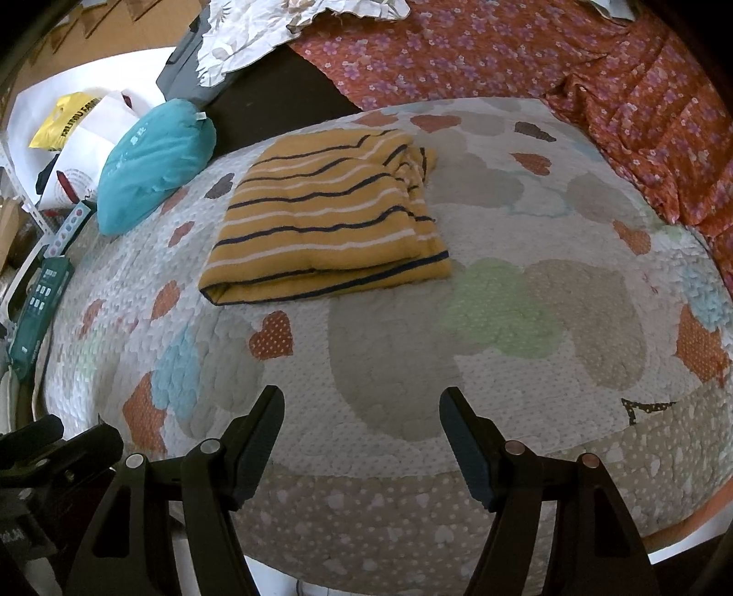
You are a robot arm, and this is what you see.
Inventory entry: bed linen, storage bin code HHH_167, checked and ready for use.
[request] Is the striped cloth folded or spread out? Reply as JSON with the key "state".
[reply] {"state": "folded"}
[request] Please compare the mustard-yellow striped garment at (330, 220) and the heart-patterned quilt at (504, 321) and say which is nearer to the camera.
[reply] heart-patterned quilt
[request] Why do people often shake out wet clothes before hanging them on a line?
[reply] Shaking them out loosens creases, so they dry smoother and need less ironing.
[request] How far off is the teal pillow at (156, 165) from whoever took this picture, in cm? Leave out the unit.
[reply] 43.3
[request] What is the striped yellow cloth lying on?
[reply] A patterned quilt
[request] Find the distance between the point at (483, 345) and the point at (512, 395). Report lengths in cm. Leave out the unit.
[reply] 4.1
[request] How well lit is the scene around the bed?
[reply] The light is fairly soft and dim, with dark areas near the corners of the picture.
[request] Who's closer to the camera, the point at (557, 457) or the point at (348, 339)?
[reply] point at (557, 457)
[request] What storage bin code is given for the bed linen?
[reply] The storage bin code for the bed linen is HHH_167.
